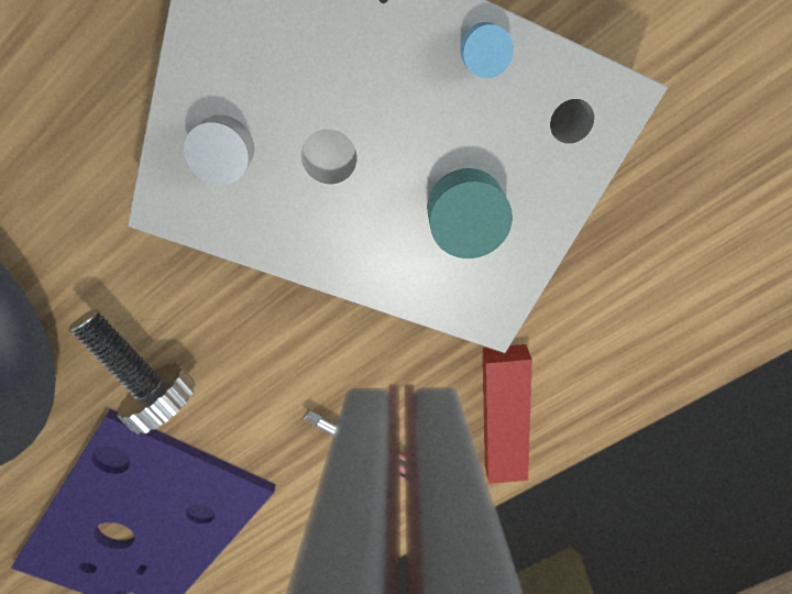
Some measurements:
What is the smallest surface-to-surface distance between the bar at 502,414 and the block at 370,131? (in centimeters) approximately 2.7cm
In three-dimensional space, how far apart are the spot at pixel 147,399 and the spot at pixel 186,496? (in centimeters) approximately 12.2cm
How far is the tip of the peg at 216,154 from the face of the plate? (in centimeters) approximately 1.5cm
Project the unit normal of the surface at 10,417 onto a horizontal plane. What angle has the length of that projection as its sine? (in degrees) approximately 20°
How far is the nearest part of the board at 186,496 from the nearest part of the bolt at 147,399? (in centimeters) approximately 2.9cm
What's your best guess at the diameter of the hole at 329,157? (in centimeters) approximately 2.7cm
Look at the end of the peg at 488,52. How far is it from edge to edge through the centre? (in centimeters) approximately 2.1cm
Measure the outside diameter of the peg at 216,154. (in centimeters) approximately 2.8cm
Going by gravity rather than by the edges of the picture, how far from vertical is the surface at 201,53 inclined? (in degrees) approximately 90°
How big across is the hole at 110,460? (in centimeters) approximately 2.7cm
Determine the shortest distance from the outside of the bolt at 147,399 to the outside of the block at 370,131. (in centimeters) approximately 7.5cm
